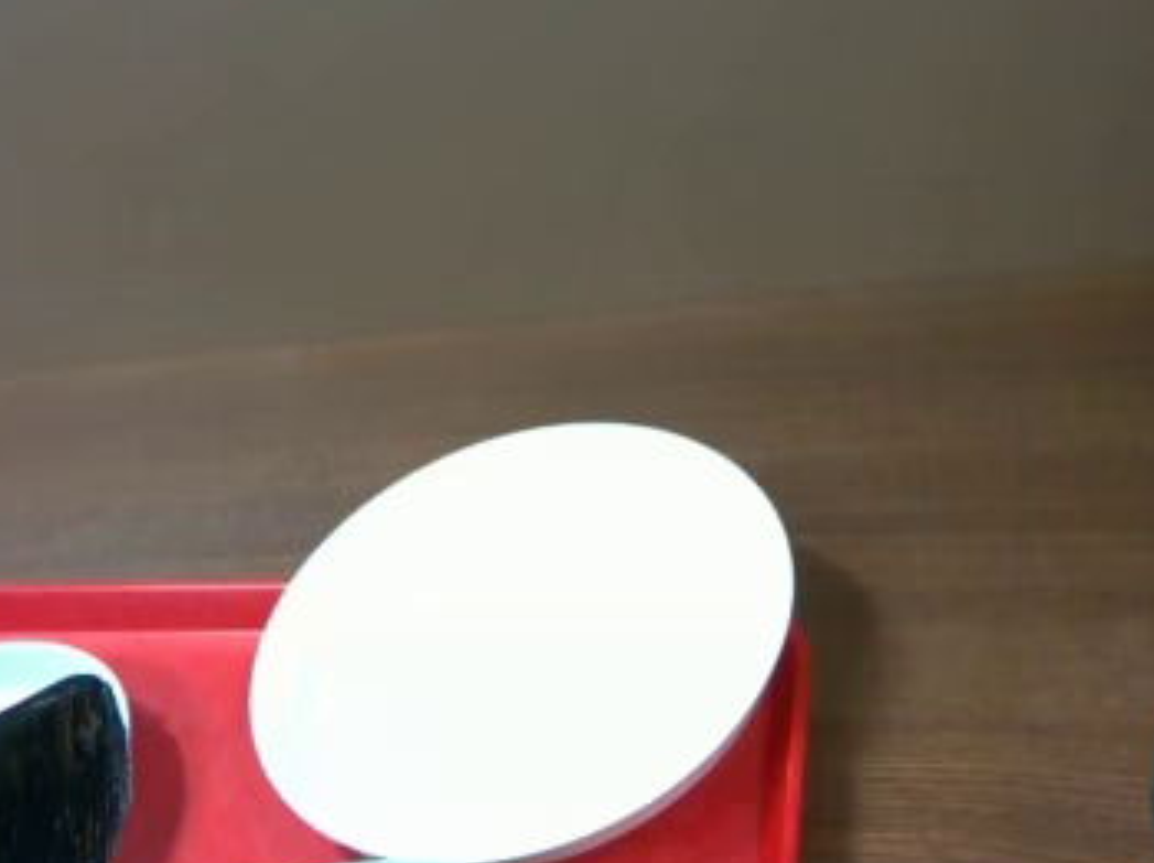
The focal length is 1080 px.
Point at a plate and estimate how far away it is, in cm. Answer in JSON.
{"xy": [524, 639], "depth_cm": 38.2}
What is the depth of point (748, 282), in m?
0.630
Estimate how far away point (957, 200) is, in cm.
58.9
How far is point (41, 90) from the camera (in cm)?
64.5
